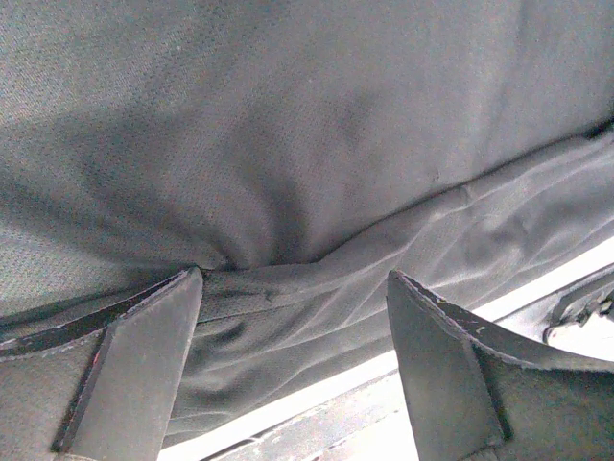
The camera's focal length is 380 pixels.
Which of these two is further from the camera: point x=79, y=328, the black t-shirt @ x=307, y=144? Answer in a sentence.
The black t-shirt @ x=307, y=144 sits farther back.
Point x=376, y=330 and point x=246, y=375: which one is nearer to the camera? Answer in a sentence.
It's point x=246, y=375.
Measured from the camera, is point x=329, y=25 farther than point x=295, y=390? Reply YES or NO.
NO
